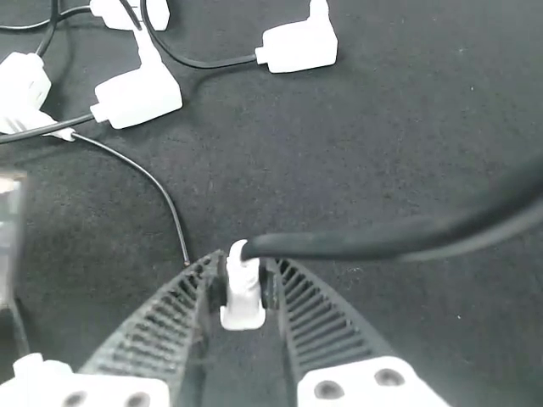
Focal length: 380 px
**Question:** If I'm looking through this camera, how far away is the small white plug at (243,292) in cm? Digits only.
**Answer:** 12.2

**Question:** So which is further, the spot at (232,302) or the spot at (536,255)?
**Answer:** spot at (536,255)

**Question:** The spot at (446,345) further away than the spot at (209,151)? True or false?
**Answer:** false

**Question:** How far is the small white plug at (243,292) away from the spot at (209,151) in cm? Digits only.
**Answer:** 13.8

**Question:** What's the depth to the spot at (466,154) in cm? Digits only.
**Answer:** 23.6

**Question:** Determine whether the spot at (449,175) is located at a distance greater than 50 cm from the camera. True or false?
**Answer:** false

**Question:** How far off is the spot at (232,302) from the spot at (316,188) in cm? Digits only.
**Answer:** 11.9

**Question:** Guess how far the spot at (316,188) is from the lens. (Unit: cm) Digits only.
**Answer:** 22.9

